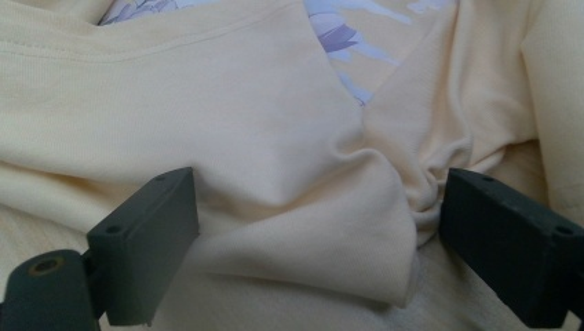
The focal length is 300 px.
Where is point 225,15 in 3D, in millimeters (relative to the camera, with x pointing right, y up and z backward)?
(-34, 75, -151)

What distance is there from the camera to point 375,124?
0.302 feet

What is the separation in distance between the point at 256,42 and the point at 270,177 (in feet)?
0.273

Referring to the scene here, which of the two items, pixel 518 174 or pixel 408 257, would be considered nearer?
pixel 408 257

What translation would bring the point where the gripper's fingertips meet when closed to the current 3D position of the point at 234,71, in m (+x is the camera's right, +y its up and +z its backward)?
(-0.034, 0.048, -0.019)

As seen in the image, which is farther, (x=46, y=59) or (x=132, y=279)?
(x=46, y=59)

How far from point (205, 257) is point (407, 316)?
6.0 cm

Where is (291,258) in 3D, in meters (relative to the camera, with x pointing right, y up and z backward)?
(0.000, -0.023, -0.073)

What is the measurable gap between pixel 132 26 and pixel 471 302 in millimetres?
181

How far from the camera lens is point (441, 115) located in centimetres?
10.6

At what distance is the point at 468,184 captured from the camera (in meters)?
0.074

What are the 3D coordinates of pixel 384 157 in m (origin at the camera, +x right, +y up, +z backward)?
(0.026, 0.002, -0.082)

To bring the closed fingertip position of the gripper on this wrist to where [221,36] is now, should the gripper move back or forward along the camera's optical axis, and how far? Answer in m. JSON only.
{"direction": "forward", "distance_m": 0.032}

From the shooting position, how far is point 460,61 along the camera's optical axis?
0.115 m

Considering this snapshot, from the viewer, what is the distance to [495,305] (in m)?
0.087

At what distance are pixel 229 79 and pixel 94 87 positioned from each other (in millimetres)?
50

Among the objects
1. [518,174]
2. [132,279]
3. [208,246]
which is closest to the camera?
[132,279]

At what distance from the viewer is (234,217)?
0.291 ft

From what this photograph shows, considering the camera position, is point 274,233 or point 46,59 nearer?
point 274,233

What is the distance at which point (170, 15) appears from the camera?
0.152 meters

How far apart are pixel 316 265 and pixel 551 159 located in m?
0.079

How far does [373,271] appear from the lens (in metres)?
0.072

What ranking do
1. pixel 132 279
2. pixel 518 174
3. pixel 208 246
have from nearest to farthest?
pixel 132 279, pixel 208 246, pixel 518 174

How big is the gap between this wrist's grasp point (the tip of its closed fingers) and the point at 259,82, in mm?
45

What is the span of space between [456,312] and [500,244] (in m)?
0.033

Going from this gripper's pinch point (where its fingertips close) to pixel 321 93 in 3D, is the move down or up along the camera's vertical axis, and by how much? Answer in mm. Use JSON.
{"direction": "up", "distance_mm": 32}

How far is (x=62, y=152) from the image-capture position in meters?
0.093
